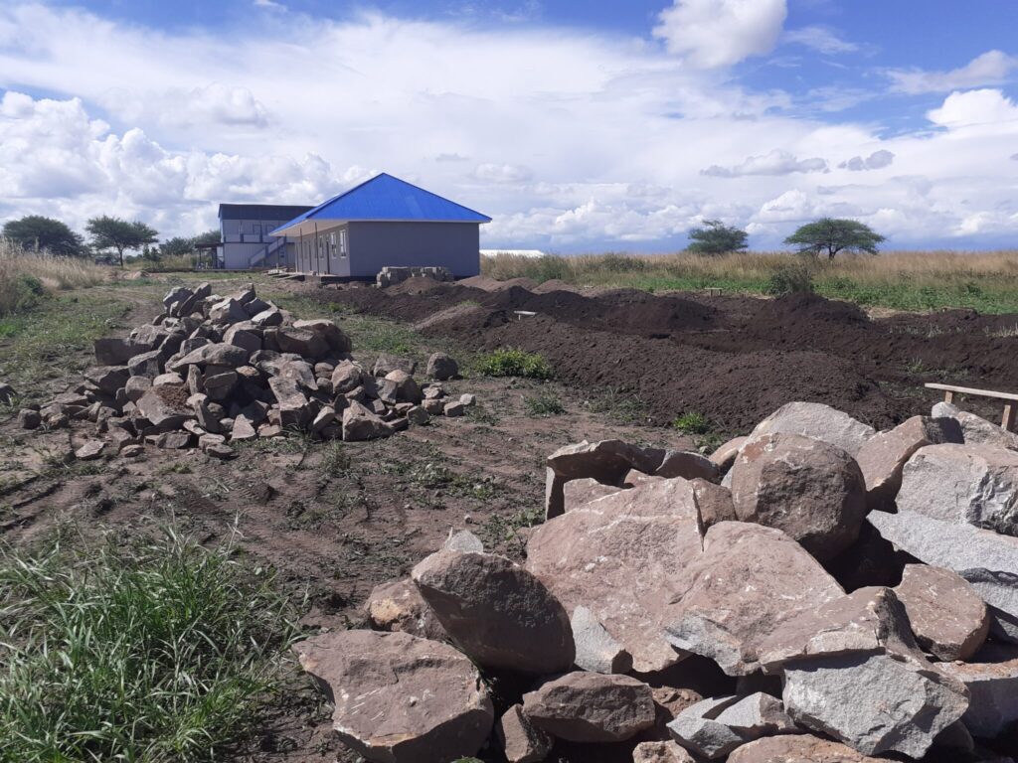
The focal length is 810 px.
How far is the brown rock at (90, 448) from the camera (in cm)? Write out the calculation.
Opposite edges: (75, 451), (104, 447)
Physical size ≈ 26.4 cm
Apparent size = √((104 − 75)² + (451 − 447)²) = 29 px
Depth = focal length × physical size / apparent size = 810 × 26.4 / 29 = 737.4 cm
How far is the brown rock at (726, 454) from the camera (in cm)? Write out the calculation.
Opposite edges: (715, 465), (748, 437)
Physical size ≈ 26.6 cm
Apparent size = √((748 − 715)² + (465 − 437)²) = 43 px
Depth = focal length × physical size / apparent size = 810 × 26.6 / 43 = 501.1 cm
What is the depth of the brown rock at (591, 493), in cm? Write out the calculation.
Opposite edges: (563, 509), (619, 487)
Physical size ≈ 33.4 cm
Apparent size = √((619 − 563)² + (509 − 487)²) = 60 px
Depth = focal length × physical size / apparent size = 810 × 33.4 / 60 = 450.9 cm
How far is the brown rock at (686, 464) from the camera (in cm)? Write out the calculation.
Opposite edges: (654, 472), (719, 478)
Physical size ≈ 37.2 cm
Apparent size = √((719 − 654)² + (478 − 472)²) = 65 px
Depth = focal length × physical size / apparent size = 810 × 37.2 / 65 = 463.6 cm
